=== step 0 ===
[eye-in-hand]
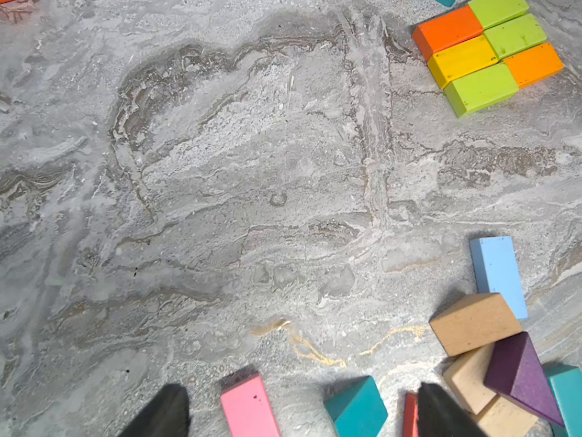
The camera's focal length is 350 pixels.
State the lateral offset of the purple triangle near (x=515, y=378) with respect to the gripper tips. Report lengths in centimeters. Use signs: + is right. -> 13.9
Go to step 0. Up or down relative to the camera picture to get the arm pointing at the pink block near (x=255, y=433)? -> down
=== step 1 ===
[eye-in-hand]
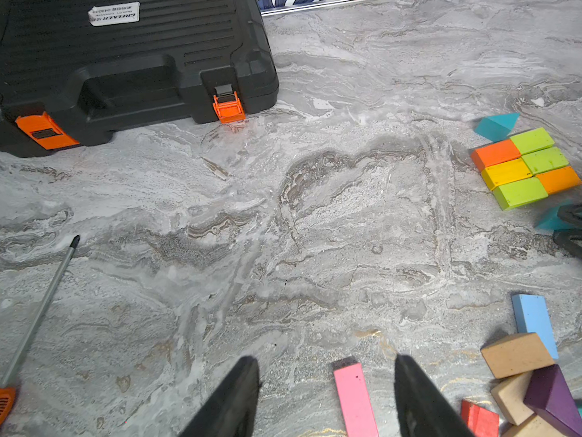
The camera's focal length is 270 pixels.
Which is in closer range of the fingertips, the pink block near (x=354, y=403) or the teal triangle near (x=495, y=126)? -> pink block
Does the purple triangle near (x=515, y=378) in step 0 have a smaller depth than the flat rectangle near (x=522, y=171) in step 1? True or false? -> true
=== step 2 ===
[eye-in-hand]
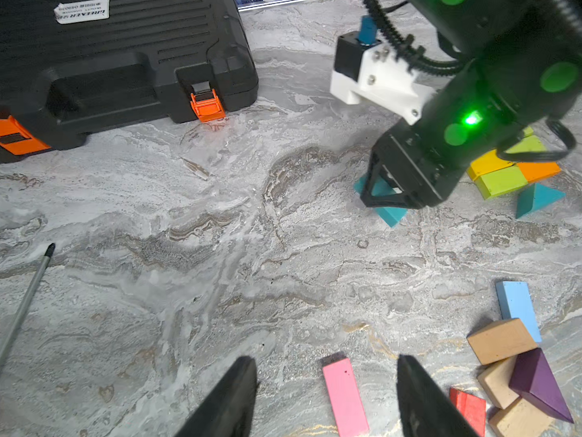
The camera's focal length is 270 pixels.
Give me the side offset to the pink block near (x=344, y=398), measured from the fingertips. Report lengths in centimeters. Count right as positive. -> 1.6
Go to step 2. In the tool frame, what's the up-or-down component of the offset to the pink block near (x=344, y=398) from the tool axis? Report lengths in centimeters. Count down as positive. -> 17.6
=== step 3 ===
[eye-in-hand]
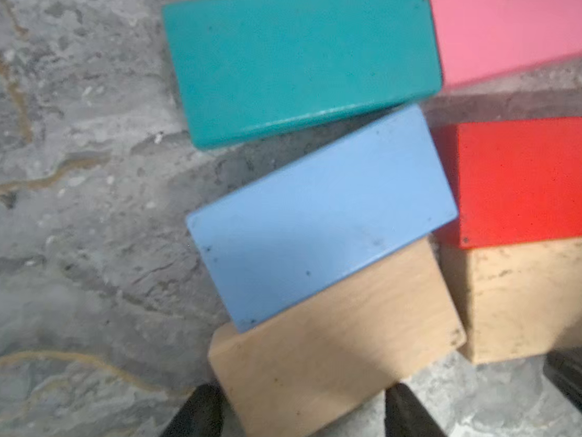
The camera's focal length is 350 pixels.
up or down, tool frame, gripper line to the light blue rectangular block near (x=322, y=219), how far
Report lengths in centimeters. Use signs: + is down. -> -4.9
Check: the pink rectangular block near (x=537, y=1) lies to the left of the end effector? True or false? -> false
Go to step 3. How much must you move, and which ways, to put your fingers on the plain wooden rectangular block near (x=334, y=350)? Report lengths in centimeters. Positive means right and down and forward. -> (0.7, -2.0, -0.1)
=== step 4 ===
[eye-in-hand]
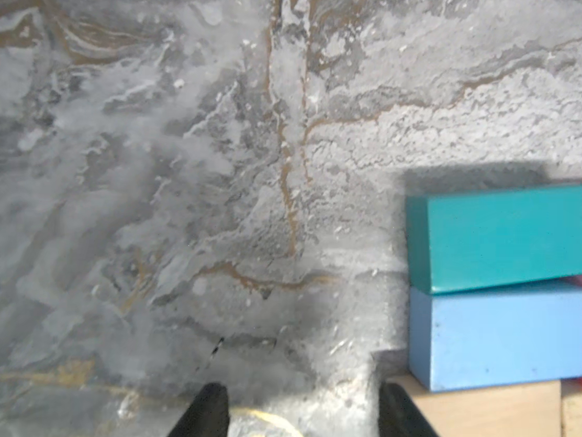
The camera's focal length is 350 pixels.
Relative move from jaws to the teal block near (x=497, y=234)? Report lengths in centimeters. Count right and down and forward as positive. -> (6.2, -2.9, 3.5)
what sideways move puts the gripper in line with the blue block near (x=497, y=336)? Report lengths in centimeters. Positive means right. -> 6.3
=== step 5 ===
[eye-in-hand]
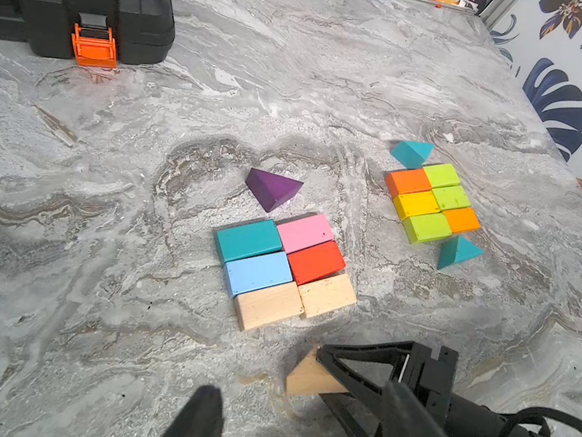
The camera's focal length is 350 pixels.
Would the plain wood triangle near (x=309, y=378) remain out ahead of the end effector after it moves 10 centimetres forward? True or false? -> true
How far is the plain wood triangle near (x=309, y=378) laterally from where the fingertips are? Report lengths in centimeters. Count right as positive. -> 0.4
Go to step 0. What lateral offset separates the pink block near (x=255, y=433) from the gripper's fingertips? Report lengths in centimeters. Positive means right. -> -3.2
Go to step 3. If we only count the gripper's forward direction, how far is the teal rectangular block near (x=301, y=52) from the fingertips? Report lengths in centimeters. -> 2.2
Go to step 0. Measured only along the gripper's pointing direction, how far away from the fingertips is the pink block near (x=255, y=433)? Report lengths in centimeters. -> 8.1
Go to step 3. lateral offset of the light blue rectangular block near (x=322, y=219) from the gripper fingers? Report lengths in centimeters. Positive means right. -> 0.4
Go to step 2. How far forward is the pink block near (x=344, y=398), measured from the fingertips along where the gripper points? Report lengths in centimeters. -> 9.8
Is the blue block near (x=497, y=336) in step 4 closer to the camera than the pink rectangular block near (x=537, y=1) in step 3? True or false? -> false
